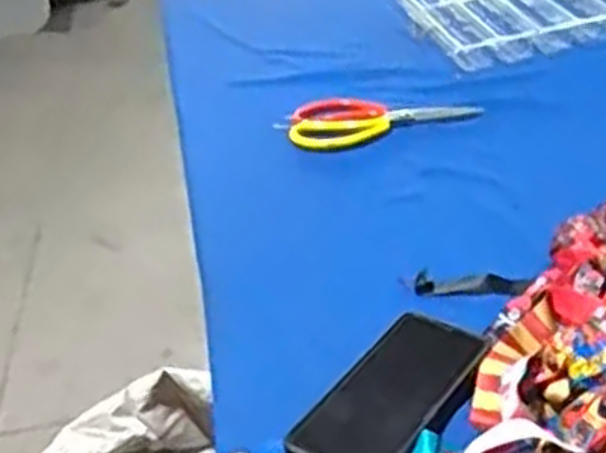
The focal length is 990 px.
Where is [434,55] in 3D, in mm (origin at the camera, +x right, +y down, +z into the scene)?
(169, -221, 1272)

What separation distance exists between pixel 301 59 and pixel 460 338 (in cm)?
68.0

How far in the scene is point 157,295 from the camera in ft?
7.05

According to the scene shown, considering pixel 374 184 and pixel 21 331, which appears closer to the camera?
pixel 374 184

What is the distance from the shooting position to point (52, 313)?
219.4 centimetres

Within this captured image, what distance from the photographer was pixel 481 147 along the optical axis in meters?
1.07

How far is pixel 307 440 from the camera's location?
0.66 metres

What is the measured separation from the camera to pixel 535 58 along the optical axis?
1.22 m

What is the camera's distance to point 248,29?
1.46m

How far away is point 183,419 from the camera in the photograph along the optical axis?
1.22 m

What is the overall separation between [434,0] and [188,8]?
39.8 cm

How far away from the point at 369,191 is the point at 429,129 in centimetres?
12.8

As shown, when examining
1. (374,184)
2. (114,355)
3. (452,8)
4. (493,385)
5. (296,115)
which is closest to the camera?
(493,385)

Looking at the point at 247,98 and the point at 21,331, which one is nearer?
the point at 247,98

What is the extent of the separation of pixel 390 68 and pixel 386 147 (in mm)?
224

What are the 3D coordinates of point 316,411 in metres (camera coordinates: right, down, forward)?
(0.009, 0.127, 0.678)

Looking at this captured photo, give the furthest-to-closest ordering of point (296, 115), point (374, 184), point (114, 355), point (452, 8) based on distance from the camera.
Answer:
point (114, 355) → point (452, 8) → point (296, 115) → point (374, 184)

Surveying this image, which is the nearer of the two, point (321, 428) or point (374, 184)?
point (321, 428)

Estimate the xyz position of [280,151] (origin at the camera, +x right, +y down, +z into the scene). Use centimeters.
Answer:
(-2.5, -8.3, 110.8)

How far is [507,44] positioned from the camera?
48.86 inches

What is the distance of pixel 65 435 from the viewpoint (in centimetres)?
119.8

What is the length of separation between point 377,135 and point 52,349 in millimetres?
1247

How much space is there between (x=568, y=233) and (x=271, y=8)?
0.85 metres
